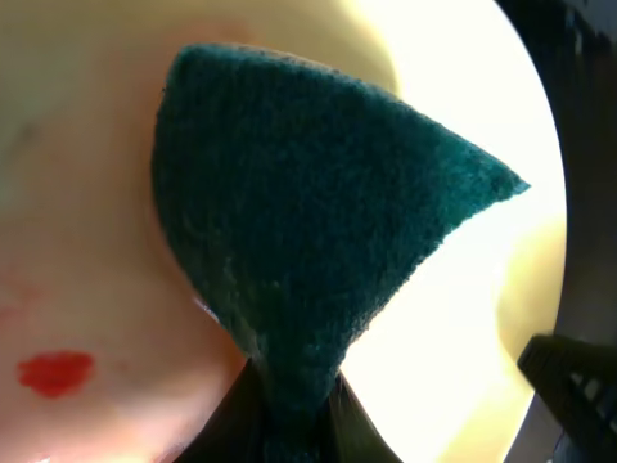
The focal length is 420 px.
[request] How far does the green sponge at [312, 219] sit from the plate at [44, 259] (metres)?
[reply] 0.058 m
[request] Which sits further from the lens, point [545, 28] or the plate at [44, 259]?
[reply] Point [545, 28]
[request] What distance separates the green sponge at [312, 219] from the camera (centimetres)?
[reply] 7.6 cm
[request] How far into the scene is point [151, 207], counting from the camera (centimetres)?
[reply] 9.0 cm
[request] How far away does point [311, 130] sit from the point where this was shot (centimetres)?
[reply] 7.5 cm
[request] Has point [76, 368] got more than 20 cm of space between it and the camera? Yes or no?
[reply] No
